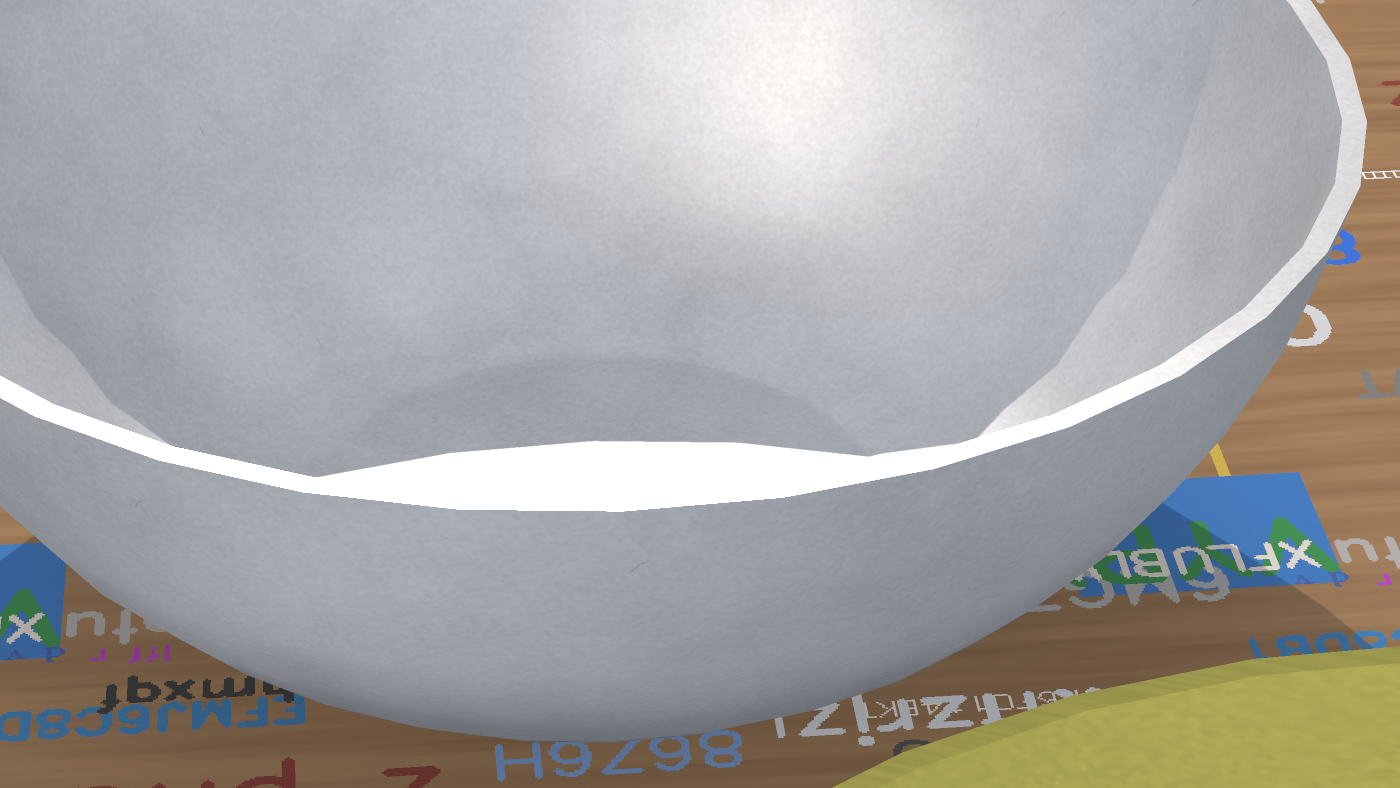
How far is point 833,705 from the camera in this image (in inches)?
18.68

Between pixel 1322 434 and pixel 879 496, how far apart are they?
149 millimetres

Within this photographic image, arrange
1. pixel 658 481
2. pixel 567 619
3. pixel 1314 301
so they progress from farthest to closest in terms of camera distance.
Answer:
pixel 1314 301
pixel 658 481
pixel 567 619

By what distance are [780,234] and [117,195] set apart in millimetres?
96

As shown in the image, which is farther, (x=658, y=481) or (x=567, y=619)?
(x=658, y=481)

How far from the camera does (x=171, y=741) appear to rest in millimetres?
468

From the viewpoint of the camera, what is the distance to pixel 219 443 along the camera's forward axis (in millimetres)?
513

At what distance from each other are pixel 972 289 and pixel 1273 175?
58mm

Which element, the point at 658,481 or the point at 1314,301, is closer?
the point at 658,481

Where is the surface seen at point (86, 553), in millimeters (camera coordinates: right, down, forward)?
(-69, 18, 426)

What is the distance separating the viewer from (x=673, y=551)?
395 mm

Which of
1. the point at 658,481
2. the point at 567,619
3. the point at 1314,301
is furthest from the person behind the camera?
the point at 1314,301

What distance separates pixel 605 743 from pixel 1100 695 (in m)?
0.09

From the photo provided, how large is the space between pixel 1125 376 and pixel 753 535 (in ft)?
0.38

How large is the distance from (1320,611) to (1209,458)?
0.04 m

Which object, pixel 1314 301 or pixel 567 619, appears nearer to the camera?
pixel 567 619

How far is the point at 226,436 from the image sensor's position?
1.688ft

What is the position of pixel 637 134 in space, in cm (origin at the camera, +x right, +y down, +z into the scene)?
(-0.9, -3.8, 55.5)

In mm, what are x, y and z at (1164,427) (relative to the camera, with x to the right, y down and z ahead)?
(52, 4, 418)

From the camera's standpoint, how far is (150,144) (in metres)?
0.53

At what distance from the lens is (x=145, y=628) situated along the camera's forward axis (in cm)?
48.9

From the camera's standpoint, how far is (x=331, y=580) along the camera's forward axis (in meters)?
0.40

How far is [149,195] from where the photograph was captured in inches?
20.77
